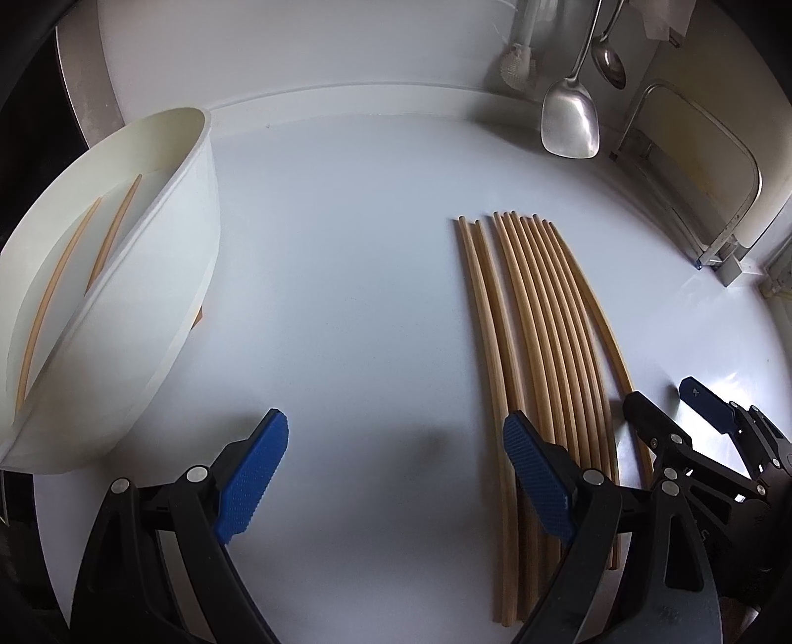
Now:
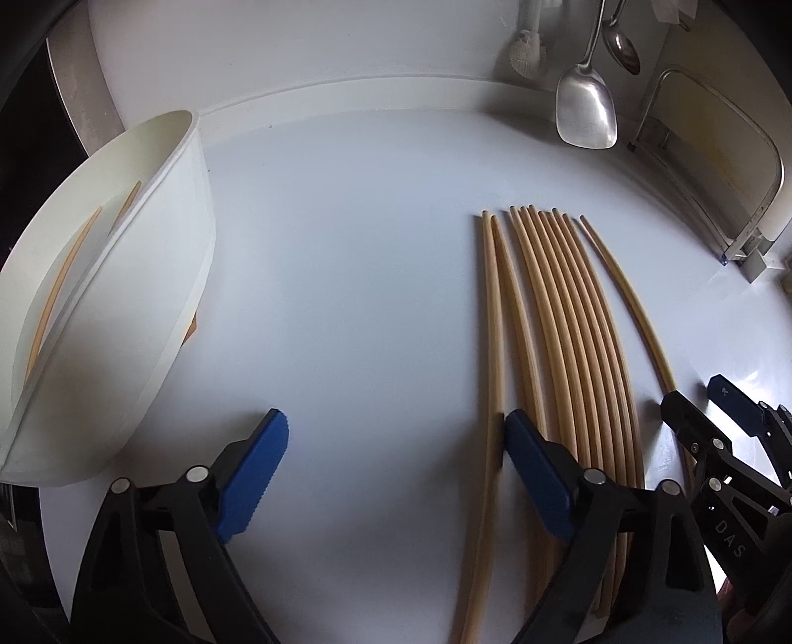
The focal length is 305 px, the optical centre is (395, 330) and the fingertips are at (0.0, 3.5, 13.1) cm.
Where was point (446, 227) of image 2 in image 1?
[433, 231]
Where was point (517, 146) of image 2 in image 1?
[502, 154]
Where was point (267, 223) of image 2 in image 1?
[267, 221]
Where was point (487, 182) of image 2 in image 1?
[472, 188]
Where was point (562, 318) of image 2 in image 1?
[541, 320]
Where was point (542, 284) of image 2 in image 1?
[523, 287]
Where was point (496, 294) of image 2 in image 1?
[480, 297]
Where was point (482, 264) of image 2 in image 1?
[467, 269]
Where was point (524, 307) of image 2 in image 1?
[506, 310]
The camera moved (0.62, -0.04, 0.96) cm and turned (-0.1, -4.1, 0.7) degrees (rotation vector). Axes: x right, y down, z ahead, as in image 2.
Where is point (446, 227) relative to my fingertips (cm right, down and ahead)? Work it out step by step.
In image 1: (433, 231)
Lens distortion: small
With the camera's turn undone = (433, 231) rotated by (0.1, 4.1, -0.7) degrees = (454, 229)
Disparity in x = 454 - 446 = 8 px, too small to triangulate
Depth ~ 17.1 cm
Right of the camera ~ 3.0 cm
Down from the camera ~ -6.1 cm
From the fingertips = (right, down, depth) - fingertips = (3.0, -6.1, 17.1) - (0.0, 3.5, 13.1) = (3.0, -9.6, 4.0) cm
Would closing now pinch that exact spot? no
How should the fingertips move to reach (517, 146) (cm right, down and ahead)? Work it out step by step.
In image 1: (502, 154)
Lens distortion: too large to triangulate
Depth ~ 23.2 cm
Right of the camera ~ 11.5 cm
Down from the camera ~ -17.4 cm
From the fingertips = (right, down, depth) - fingertips = (11.5, -17.4, 23.2) - (0.0, 3.5, 13.1) = (11.5, -20.9, 10.1) cm
Would closing now pinch that exact spot? no
